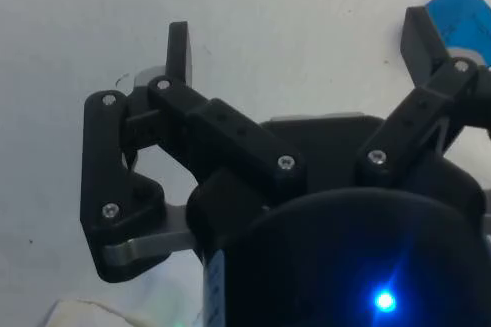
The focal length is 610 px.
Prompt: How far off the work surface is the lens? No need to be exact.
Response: It's 0.45 m up.

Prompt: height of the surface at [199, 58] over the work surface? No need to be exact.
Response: It's 0.00 m up.

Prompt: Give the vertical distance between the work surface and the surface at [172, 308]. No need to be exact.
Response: Its height is 0.02 m.

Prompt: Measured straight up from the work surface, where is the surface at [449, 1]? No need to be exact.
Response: Its height is 0.02 m.

